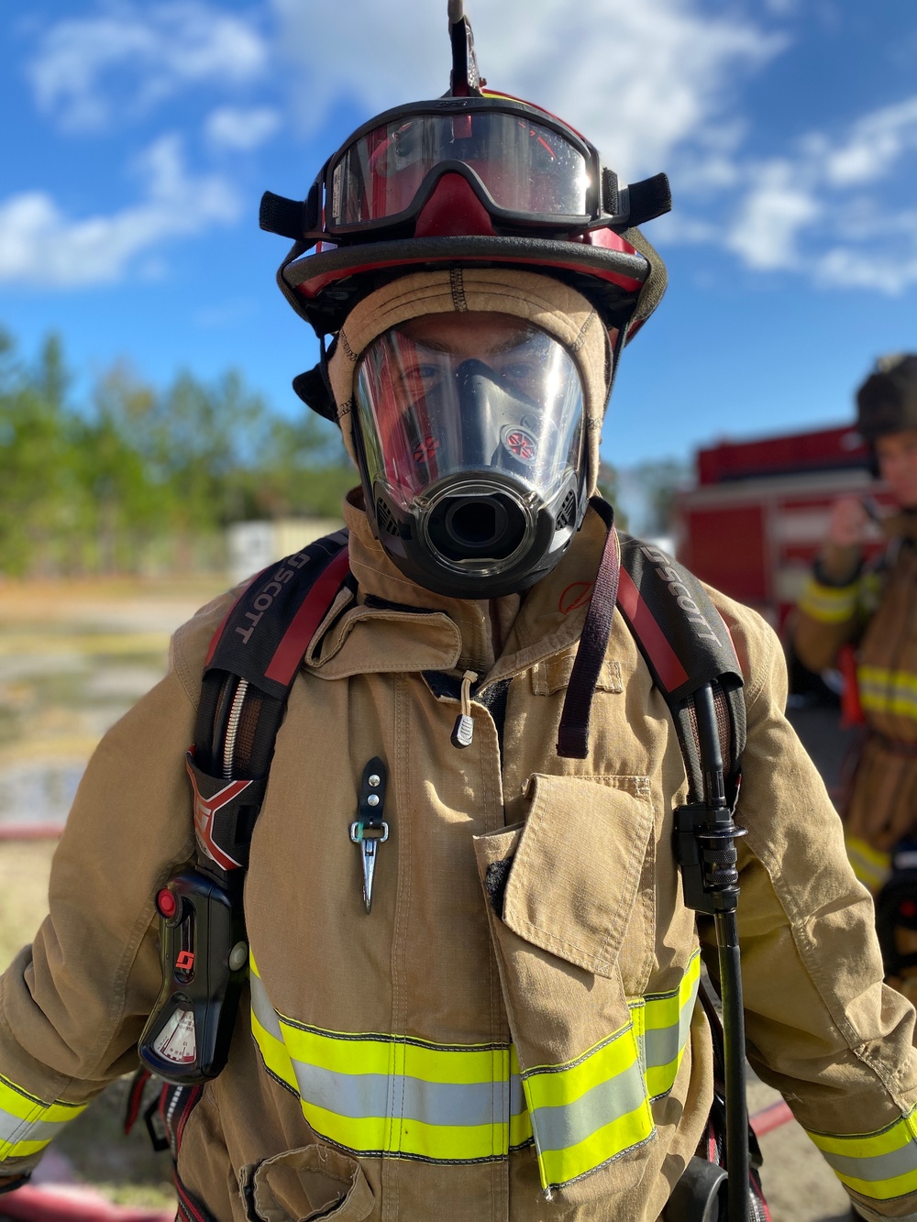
Q1. Would a ruler show the scba mask at (471, 450) as wider than 5 inches? Write 1 for yes and 0 for no.
A1. 1

Q2. Does the metal clip have a width larger than 0.4 inches? Write 1 for yes and 0 for no.
A2. 1

Q3. Let me know the depth of the mask lens at (466, 142). [inches] Leave out the unit.
A3. 36.8

Q4. Tell me the actual length of the mask lens at (466, 142). [inches] Leave out the unit.
A4. 7.8

Q5. how long is the metal clip
[inches] Leave out the unit.
A5. 4.3

Q6. Estimate how far the metal clip at (370, 822) lies from the scba mask at (471, 450) in the physical scene. [inches] Leave out the unit.
A6. 10.9

